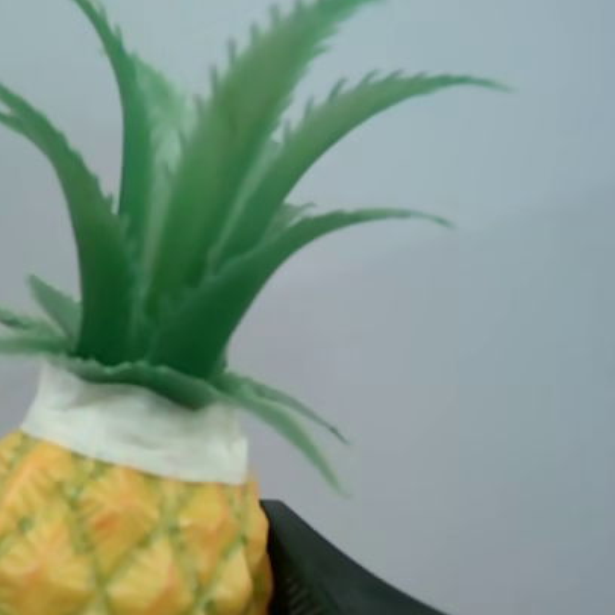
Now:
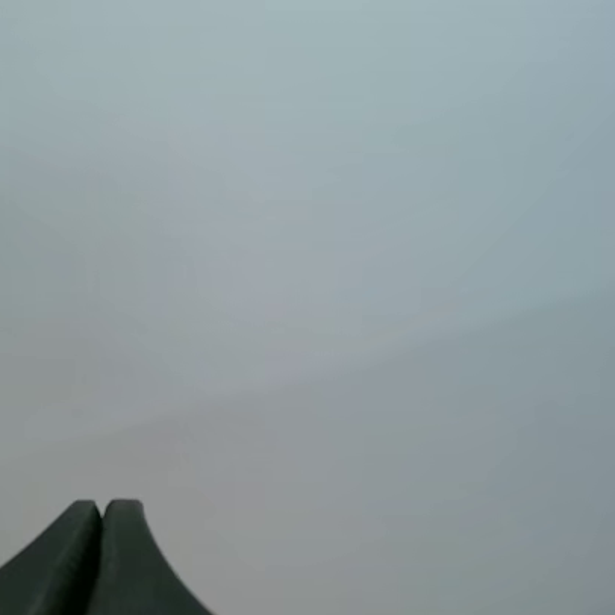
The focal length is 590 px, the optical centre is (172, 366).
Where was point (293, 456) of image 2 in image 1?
[378, 377]
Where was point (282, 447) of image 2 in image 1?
[365, 364]
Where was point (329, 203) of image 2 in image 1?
out of view
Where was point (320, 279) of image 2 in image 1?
[446, 106]
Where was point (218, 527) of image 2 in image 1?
[270, 470]
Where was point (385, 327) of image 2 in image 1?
[537, 185]
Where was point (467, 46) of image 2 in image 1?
out of view
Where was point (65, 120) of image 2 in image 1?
out of view
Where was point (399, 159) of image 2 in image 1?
out of view
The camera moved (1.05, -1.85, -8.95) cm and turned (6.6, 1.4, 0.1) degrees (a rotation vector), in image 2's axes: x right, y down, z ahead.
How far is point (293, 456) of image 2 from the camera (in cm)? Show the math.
In image 1: (378, 377)
Lens distortion: small
Without the rotation = (378, 377) rotated by (-6.6, -1.4, -0.1) degrees = (364, 445)
Shift in x = 364 - 293 = 71 px
Pixels from centre = 364 - 172 = 192 px
Depth = (focal length * move right - pixels from centre * move ahead) / shift = (590 * 1.05 - 192 * (-8.95)) / 71 = (619.5 - (-1718.4)) / 71 = 2337.9 / 71 = 32.9 cm
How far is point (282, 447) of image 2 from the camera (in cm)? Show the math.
In image 1: (365, 364)
Lens distortion: small
Without the rotation = (365, 364) rotated by (-6.6, -1.4, -0.1) degrees = (350, 432)
Shift in x = 350 - 282 = 68 px
Pixels from centre = 350 - 172 = 178 px
Depth = (focal length * move right - pixels from centre * move ahead) / shift = (590 * 1.05 - 178 * (-8.95)) / 68 = (619.5 - (-1593.1)) / 68 = 2212.6 / 68 = 32.5 cm
